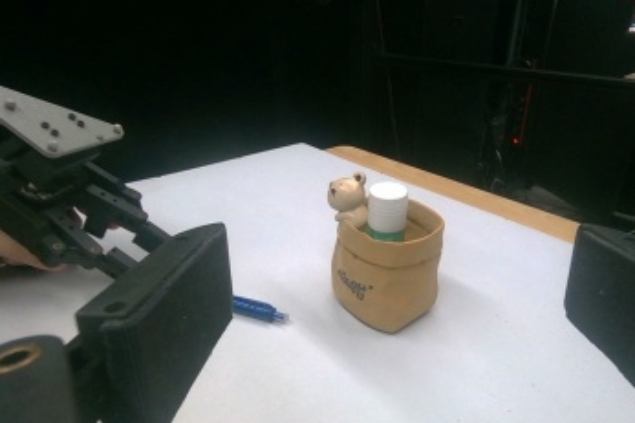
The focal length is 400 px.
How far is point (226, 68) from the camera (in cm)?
112.5
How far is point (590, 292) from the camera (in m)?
0.088
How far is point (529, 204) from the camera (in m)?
1.973
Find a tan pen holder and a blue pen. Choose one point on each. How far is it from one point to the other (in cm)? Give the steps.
Tan pen holder: at (385, 271), depth: about 26.5 cm
Blue pen: at (247, 306), depth: about 30.1 cm
Difference across the image: about 10.6 cm
Depth difference = 30.1 - 26.5 = 3.6 cm
Total distance = sqrt(difference across the image^2 + depth difference^2) = sqrt(10.6^2 + 3.6^2) = 11.2 cm
